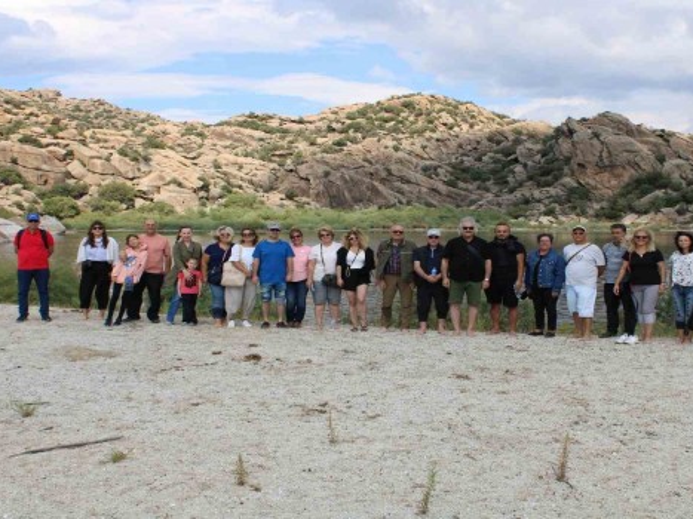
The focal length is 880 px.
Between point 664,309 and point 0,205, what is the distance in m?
51.1

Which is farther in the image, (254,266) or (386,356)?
(254,266)

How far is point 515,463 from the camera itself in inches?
269

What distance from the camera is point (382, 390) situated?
9321 millimetres

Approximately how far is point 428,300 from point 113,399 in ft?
19.3

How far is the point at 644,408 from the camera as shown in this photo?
8.50m

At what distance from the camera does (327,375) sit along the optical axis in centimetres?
1014

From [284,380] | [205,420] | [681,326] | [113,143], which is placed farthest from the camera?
[113,143]

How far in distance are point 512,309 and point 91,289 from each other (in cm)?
681

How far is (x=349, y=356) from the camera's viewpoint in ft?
37.4

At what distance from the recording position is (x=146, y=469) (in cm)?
667

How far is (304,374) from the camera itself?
10.2 m

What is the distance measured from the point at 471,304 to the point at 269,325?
327 centimetres

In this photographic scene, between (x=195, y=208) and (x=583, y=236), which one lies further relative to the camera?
(x=195, y=208)

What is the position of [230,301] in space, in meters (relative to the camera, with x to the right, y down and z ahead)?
(-1.83, 0.67, 14.03)

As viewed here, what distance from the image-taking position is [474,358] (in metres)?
11.3

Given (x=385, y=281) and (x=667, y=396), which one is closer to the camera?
(x=667, y=396)

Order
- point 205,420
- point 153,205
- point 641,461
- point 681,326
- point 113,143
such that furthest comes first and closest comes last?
1. point 113,143
2. point 153,205
3. point 681,326
4. point 205,420
5. point 641,461

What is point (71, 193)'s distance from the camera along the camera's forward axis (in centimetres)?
6642

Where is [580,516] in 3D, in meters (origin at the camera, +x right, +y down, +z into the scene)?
(1.55, 1.70, 5.77)

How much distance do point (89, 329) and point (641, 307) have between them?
8254mm

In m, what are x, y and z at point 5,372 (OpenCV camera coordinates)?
(-3.96, 1.32, 10.38)

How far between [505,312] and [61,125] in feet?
227
